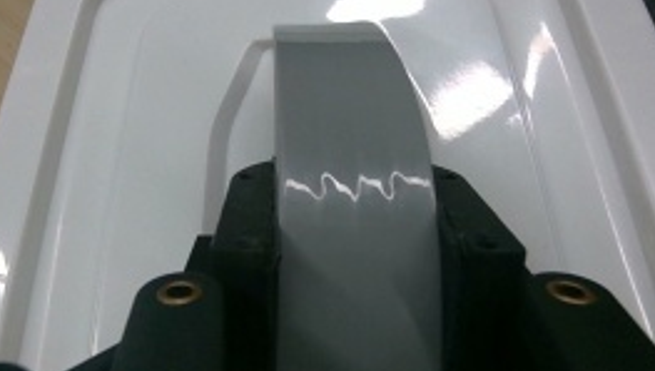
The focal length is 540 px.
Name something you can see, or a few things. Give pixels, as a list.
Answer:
- lid (566,95)

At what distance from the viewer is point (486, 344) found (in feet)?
0.25

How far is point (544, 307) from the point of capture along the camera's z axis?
0.07 m

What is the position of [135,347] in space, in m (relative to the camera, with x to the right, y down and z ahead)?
(-0.021, 0.018, 0.059)

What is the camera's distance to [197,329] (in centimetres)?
6.2

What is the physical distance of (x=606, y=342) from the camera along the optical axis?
2.47 inches

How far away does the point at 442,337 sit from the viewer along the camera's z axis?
3.10 inches

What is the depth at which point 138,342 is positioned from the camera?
6.0 cm

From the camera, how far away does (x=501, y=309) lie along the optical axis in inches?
2.95

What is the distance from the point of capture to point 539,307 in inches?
2.70

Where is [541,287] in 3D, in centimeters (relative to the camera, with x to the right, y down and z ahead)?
(2.7, 1.3, 7.2)
